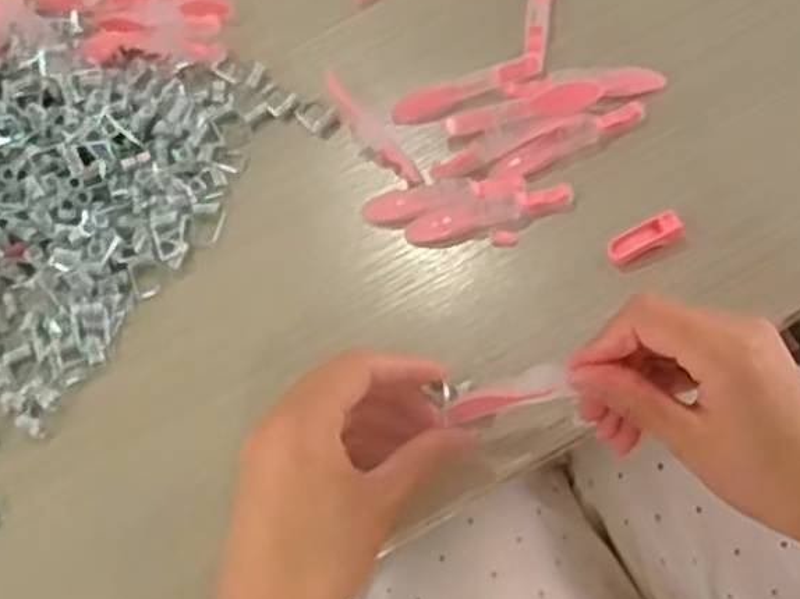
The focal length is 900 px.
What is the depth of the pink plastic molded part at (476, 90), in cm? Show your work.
Edge pixels: (392, 117), (543, 66)
Physical size ≈ 8.0 cm
Size in pixels = sqrt((543 - 392)^2 + (117 - 66)^2) = 159 px
Depth = focal length * physical size / size in pixels = 900 * 8.0 / 159 = 45.3 cm
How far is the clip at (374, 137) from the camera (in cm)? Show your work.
Edge pixels: (327, 97), (425, 177)
Physical size ≈ 6.4 cm
Size in pixels = sqrt((425 - 327)^2 + (177 - 97)^2) = 127 px
Depth = focal length * physical size / size in pixels = 900 * 6.4 / 127 = 45.4 cm
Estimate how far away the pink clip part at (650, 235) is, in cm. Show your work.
Edge pixels: (608, 259), (683, 220)
Physical size ≈ 3.8 cm
Size in pixels = sqrt((683 - 608)^2 + (259 - 220)^2) = 85 px
Depth = focal length * physical size / size in pixels = 900 * 3.8 / 85 = 40.2 cm
